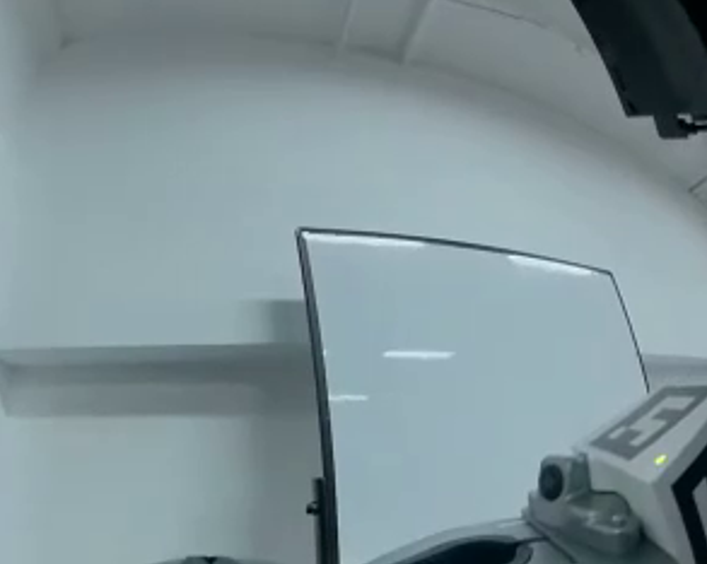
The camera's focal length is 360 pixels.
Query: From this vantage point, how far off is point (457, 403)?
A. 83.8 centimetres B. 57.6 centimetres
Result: A.
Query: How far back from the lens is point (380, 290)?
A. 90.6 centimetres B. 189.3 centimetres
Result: A.
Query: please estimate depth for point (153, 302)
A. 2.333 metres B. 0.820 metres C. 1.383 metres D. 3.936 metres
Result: B.
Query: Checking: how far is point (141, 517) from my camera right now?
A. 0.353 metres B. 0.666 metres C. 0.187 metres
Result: B.
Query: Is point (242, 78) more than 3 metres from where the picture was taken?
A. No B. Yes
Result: A.
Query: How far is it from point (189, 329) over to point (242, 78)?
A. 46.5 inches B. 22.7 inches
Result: A.
